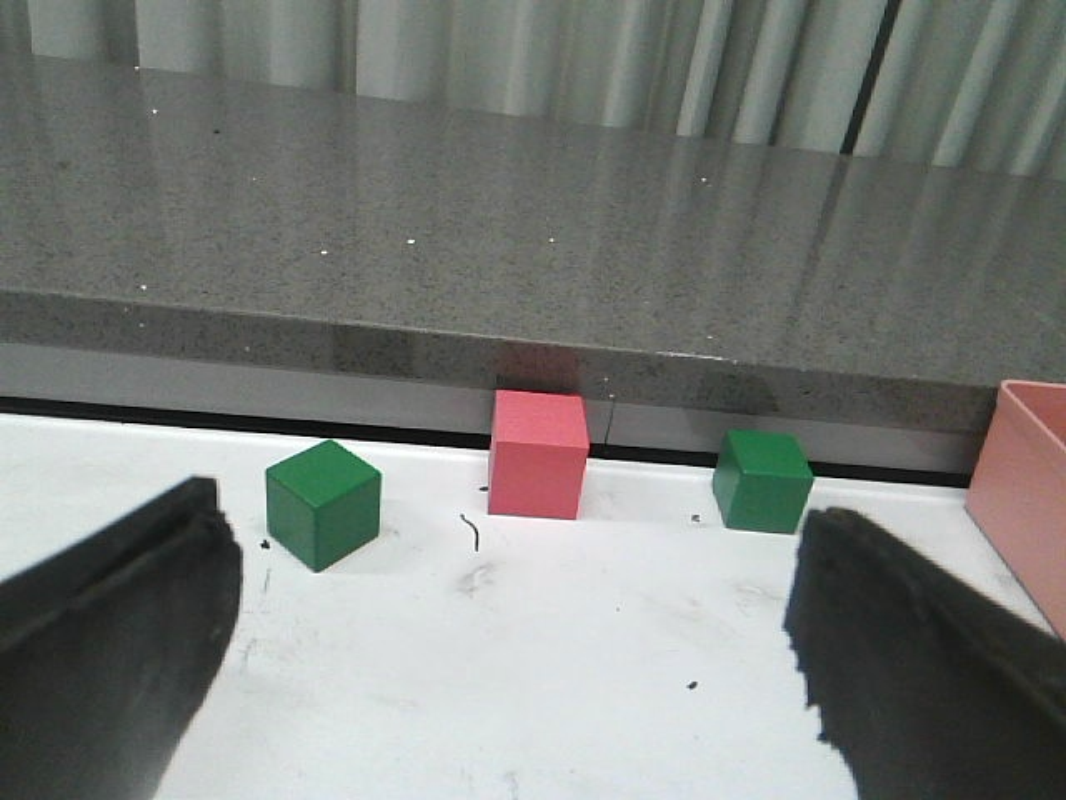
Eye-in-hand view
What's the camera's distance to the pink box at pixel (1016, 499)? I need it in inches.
21.5
